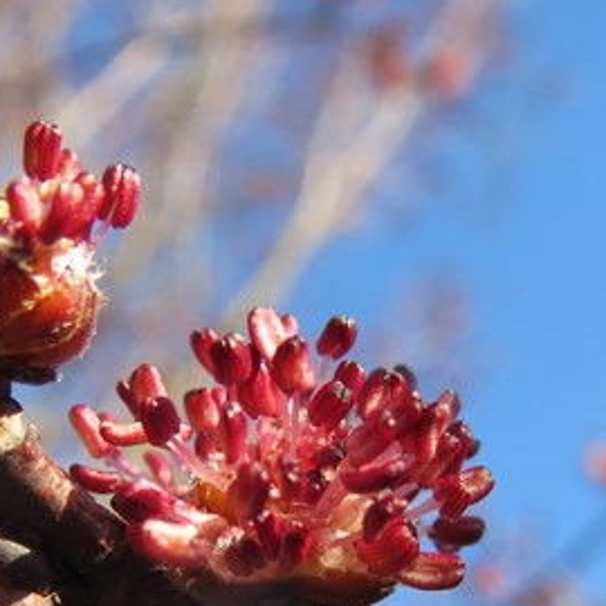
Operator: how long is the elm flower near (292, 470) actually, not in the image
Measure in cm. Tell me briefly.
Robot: Tip to tip, the elm flower near (292, 470) measures about 1.1 cm.
